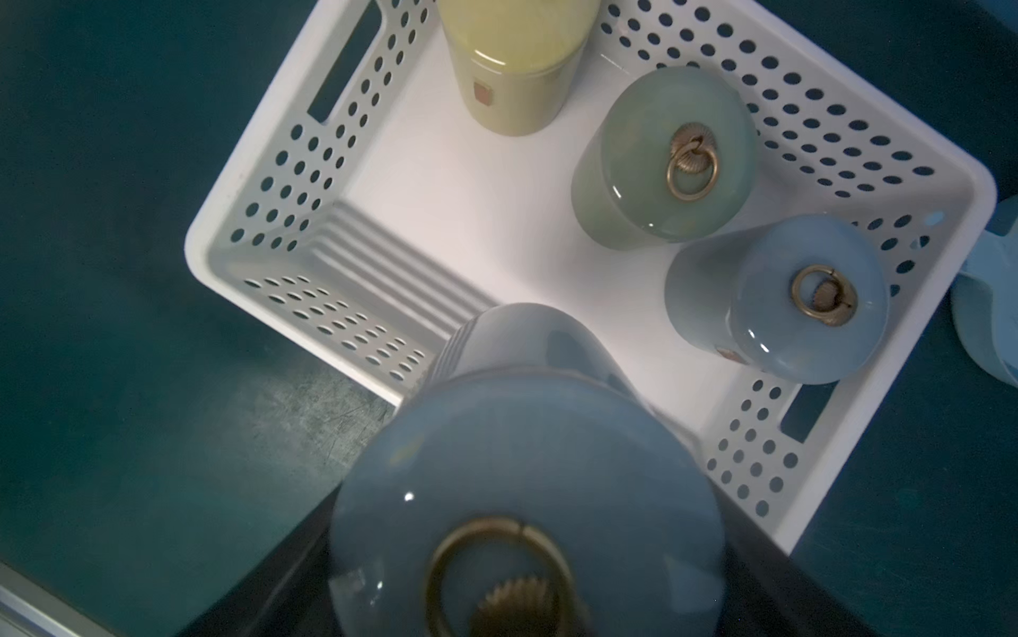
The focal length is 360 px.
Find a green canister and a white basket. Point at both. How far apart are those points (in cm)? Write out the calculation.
Green canister: pixel (666, 169), depth ≈ 17.1 cm
White basket: pixel (464, 222), depth ≈ 25.6 cm
Gap across the image ≈ 10.7 cm
Depth gap = 25.6 - 17.1 = 8.5 cm
Total distance = √(gap across the image² + depth gap²) = √(10.7² + 8.5²) = 13.7 cm
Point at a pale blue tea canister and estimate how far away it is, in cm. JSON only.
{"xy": [775, 295], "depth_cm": 17.7}
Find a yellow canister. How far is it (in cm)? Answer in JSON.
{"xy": [517, 43], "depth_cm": 16.8}
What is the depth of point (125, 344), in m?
0.253
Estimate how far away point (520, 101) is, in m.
0.199
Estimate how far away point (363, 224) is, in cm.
25.2
